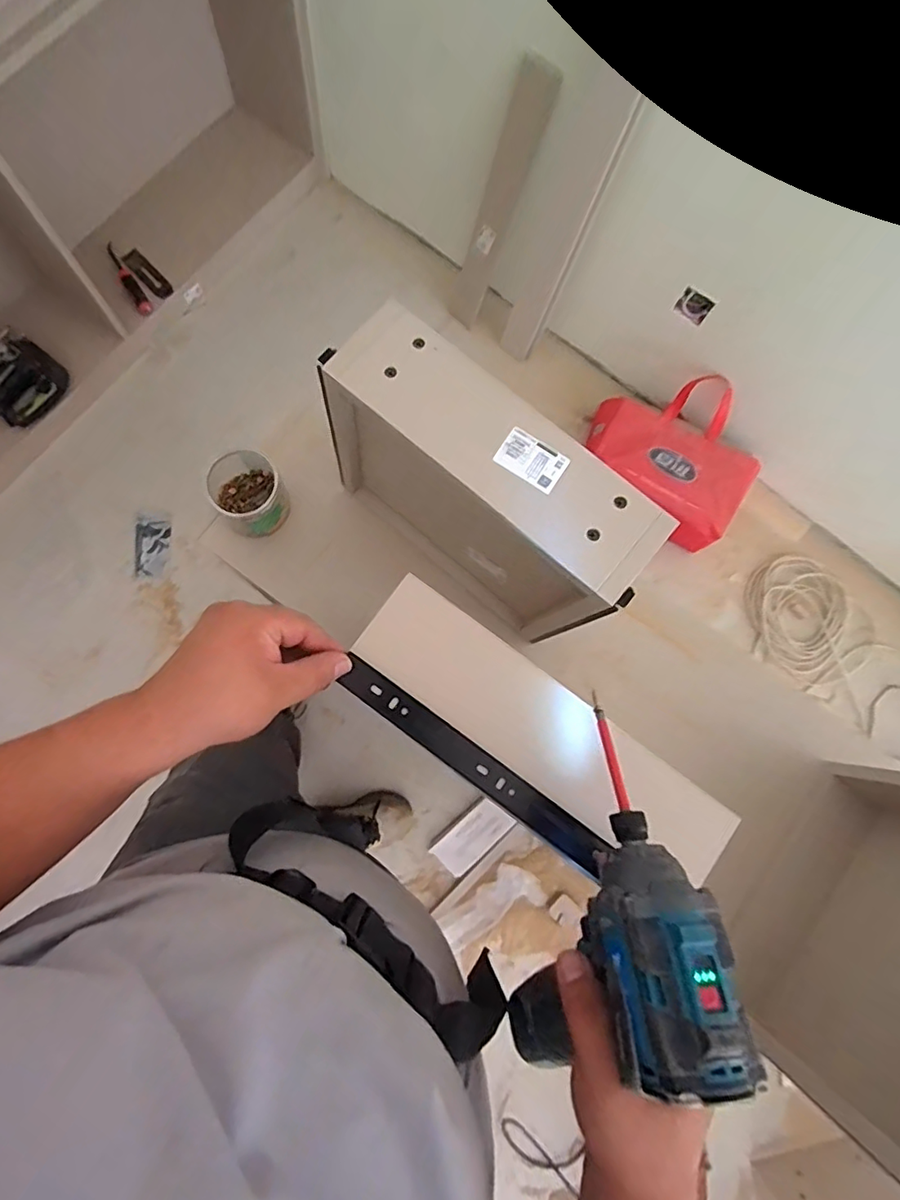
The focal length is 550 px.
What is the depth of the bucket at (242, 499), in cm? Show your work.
Opposite edges: (247, 450), (247, 537)
Actual span ≈ 12.0 cm
Span in the image = 537 - 450 = 87 px
Distance from the camera = focal length * actual span / span in the image = 550 * 12.0 / 87 = 75.9 cm
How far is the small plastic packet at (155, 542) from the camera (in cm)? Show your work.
Opposite edges: (153, 514), (150, 579)
Actual span ≈ 16.5 cm
Span in the image = sqrt((153 - 150)^2 + (579 - 514)^2) = 65 px
Distance from the camera = focal length * actual span / span in the image = 550 * 16.5 / 65 = 139.6 cm
